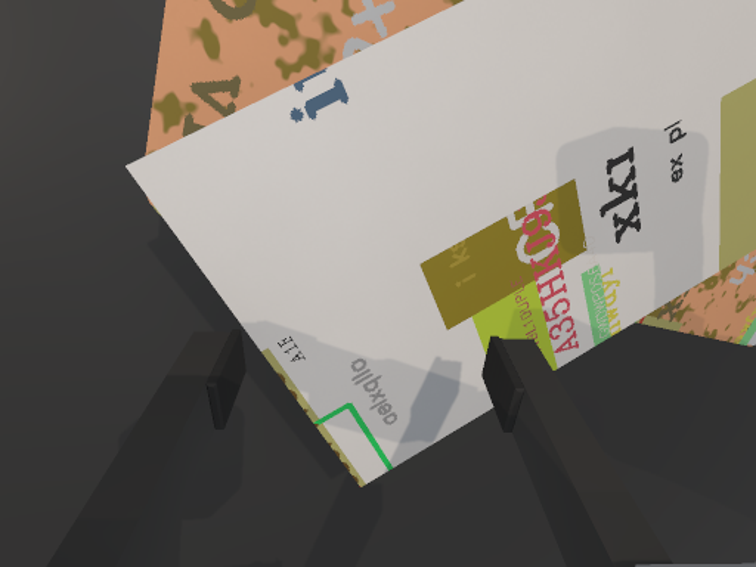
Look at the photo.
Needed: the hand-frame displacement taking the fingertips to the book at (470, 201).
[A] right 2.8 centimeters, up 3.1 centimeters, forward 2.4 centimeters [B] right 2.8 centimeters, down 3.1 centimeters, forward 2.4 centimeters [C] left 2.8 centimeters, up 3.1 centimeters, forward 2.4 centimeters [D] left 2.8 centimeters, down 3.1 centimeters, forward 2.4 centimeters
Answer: A
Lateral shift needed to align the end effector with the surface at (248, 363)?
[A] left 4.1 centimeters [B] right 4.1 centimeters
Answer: A
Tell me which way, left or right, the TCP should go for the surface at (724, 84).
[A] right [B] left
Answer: A
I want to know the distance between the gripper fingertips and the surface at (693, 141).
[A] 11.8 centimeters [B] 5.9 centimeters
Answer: A
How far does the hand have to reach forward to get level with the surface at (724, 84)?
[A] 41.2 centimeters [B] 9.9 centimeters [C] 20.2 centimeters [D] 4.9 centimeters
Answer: D
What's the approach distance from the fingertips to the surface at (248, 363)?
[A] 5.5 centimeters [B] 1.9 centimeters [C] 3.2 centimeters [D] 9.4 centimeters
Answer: C
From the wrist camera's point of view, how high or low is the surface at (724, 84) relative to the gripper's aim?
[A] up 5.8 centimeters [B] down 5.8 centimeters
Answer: A
